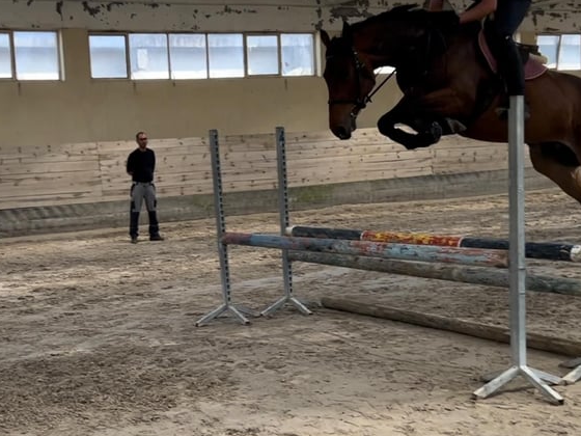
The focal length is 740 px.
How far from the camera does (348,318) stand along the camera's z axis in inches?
205

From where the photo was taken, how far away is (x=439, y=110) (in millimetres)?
4498

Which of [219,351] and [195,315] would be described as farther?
[195,315]

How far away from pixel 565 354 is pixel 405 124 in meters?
1.65

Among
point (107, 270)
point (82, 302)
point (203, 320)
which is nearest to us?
point (203, 320)

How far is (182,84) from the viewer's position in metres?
14.5

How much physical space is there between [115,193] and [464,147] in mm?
7451

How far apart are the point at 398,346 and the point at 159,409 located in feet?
5.34

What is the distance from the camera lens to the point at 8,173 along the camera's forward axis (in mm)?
11614

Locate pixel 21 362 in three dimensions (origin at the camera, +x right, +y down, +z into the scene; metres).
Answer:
(-1.59, 0.86, 4.30)

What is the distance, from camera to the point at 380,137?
1485 centimetres

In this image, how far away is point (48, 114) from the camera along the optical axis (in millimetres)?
13310

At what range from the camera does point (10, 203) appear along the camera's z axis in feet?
38.2

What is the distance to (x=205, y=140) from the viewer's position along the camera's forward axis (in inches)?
520

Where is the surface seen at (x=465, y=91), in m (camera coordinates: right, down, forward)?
(1.04, -0.75, 4.49)

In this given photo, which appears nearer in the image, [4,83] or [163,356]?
[163,356]

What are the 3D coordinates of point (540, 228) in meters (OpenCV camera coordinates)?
(3.14, 0.14, 9.49)

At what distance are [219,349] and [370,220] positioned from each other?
23.9 ft

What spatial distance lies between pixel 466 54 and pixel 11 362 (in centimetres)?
327

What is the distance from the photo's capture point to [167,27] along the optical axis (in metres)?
14.3

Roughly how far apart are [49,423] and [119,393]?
465 mm

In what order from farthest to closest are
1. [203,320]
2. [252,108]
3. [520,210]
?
1. [252,108]
2. [203,320]
3. [520,210]

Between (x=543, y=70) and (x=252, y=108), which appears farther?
(x=252, y=108)
